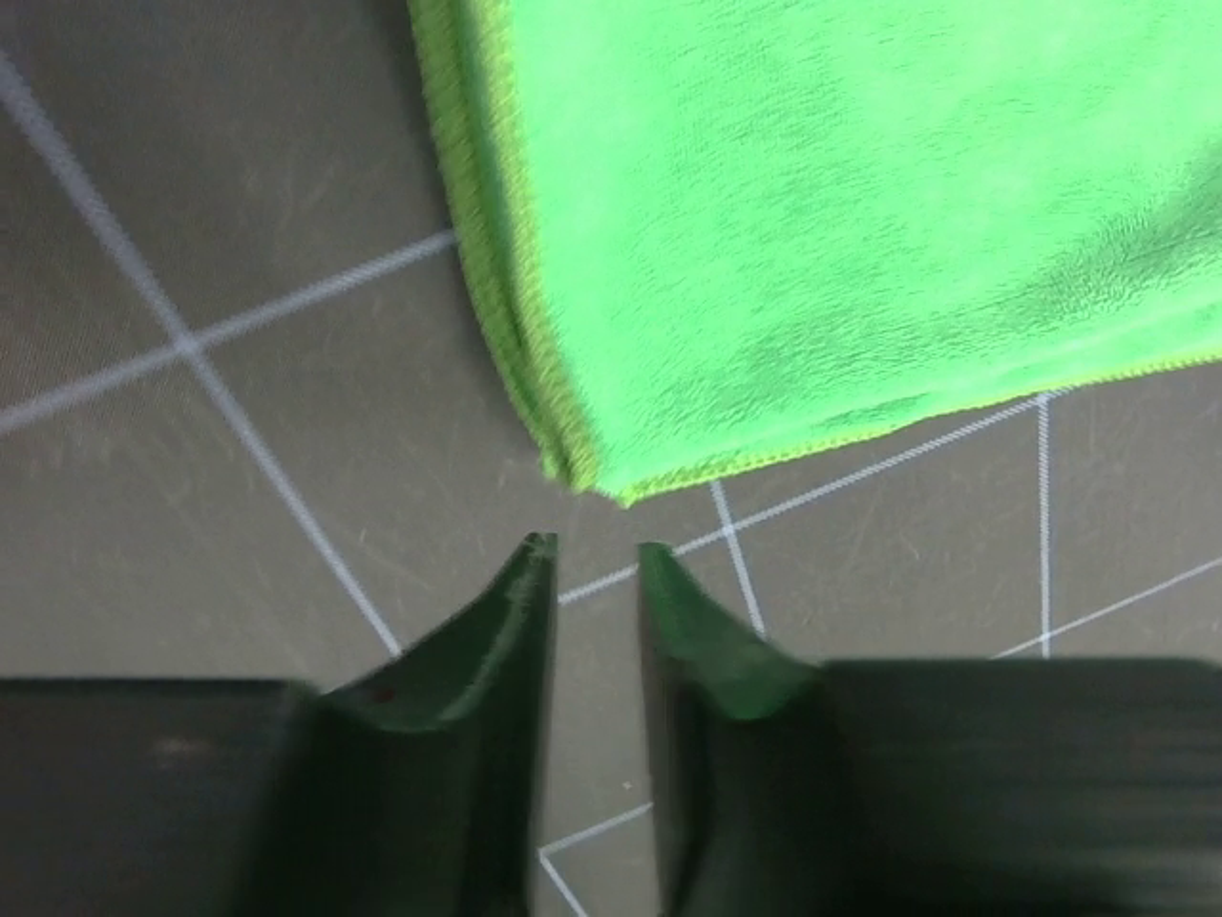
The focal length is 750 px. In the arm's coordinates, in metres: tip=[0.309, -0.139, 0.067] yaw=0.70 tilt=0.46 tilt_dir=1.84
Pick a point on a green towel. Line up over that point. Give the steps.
Green towel: pixel (770, 230)
Where the gripper would land: (572, 489)
Error right in the image ~ 0.047 m
Error up in the image ~ 0.056 m
Image right, in the arm's axes = (cos(yaw), sin(yaw)) = (cos(0.70), sin(0.70)) = (0.765, 0.644)
Image up, in the arm's axes = (-sin(yaw), cos(yaw)) = (-0.644, 0.765)
Move = error right * image right + error up * image up = 0.047 * (0.765, 0.644) + 0.056 * (-0.644, 0.765) = (0.000, 0.073) m
Goal = tip + move = (0.309, -0.139) + (0.000, 0.073) = (0.309, -0.066) m
Distance to move = sqrt(0.000**2 + 0.073**2) = 0.073 m
Lined up before the move (within 0.02 m)? 0.073 >= 0.02, so no
